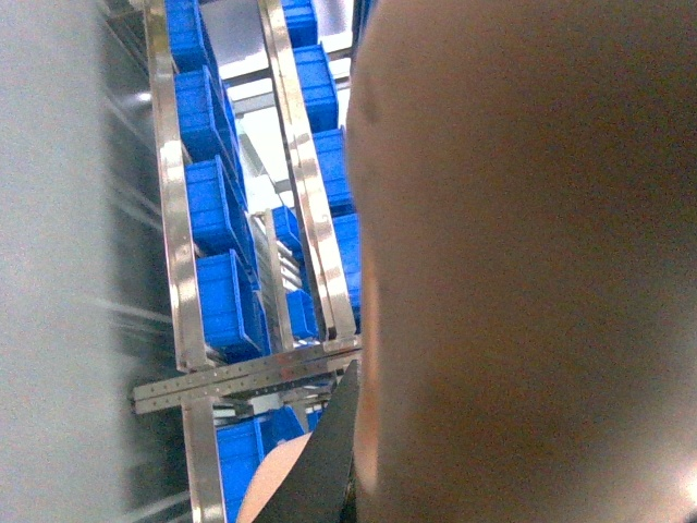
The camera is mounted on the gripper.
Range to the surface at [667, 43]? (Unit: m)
0.036 m.
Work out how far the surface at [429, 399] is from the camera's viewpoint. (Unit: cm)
4.7 cm.
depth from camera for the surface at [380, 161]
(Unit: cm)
4.8 cm.
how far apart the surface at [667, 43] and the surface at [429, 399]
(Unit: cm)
3.9 cm.
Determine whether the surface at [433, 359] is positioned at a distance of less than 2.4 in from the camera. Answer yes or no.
Yes.
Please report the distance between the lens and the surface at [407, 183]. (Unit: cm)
4.5 cm.
